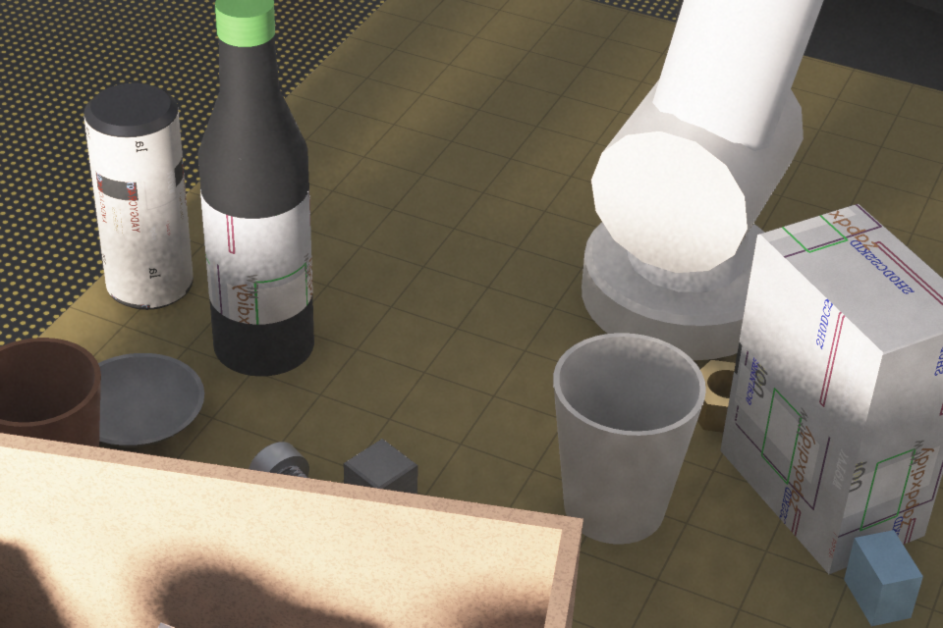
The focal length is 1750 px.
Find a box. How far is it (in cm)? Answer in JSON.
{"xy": [840, 384], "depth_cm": 86.1}
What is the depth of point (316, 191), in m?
1.17
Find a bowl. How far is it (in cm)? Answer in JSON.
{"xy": [146, 398], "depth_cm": 100.2}
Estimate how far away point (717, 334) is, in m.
1.03
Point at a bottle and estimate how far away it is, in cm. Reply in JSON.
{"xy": [255, 203], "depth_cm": 94.6}
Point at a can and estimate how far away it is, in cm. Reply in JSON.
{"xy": [139, 194], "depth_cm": 100.9}
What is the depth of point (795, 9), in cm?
91.3
